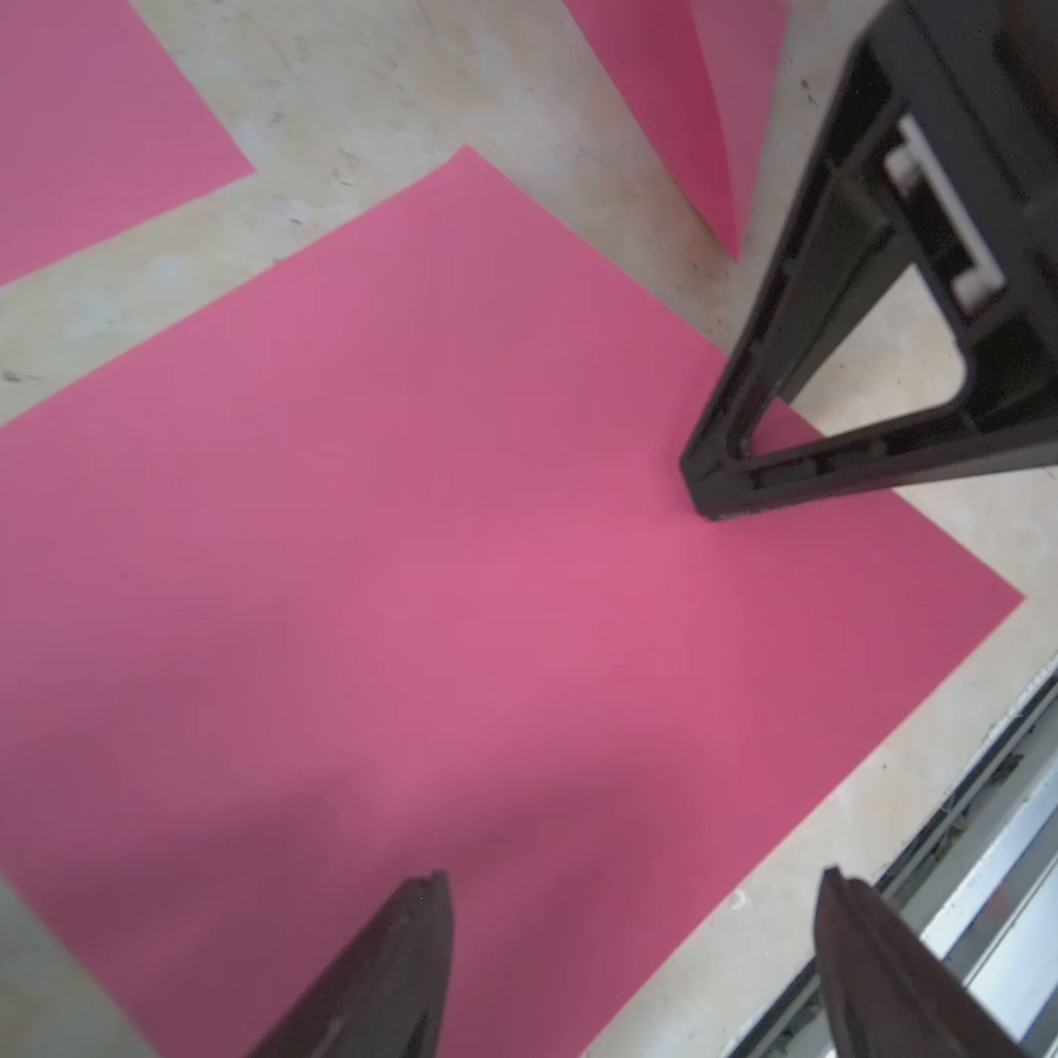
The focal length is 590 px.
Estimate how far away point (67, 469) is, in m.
0.134
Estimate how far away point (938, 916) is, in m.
0.163
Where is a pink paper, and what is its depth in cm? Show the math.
Location: (317, 619)
Edge pixels: (157, 336), (686, 934)
Span in pixels = √((686 − 157)² + (934 − 336)²) = 798 px
Physical span ≈ 18.7 cm
Distance from the camera = focal length × physical span ÷ span in pixels = 590 × 18.7 ÷ 798 = 13.8 cm
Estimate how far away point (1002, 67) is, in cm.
7.0
